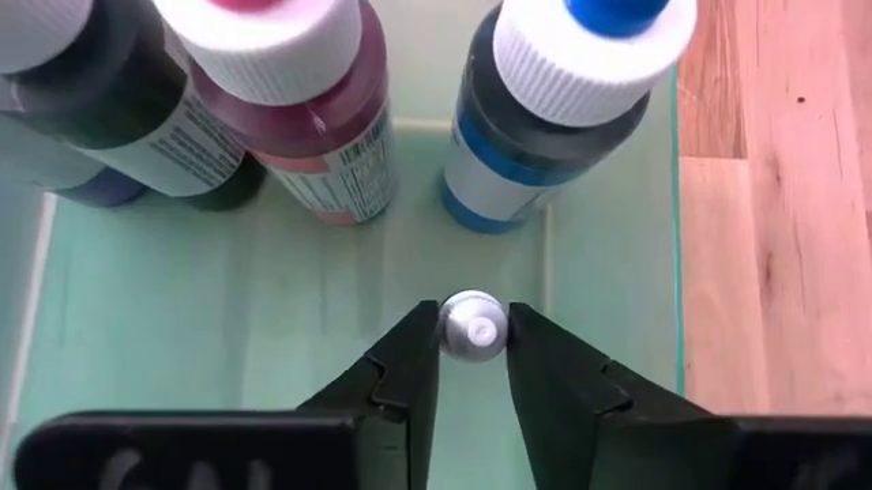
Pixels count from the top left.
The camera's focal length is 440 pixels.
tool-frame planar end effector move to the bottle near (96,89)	7 cm to the left, 6 cm up.
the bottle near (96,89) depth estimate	7 cm.
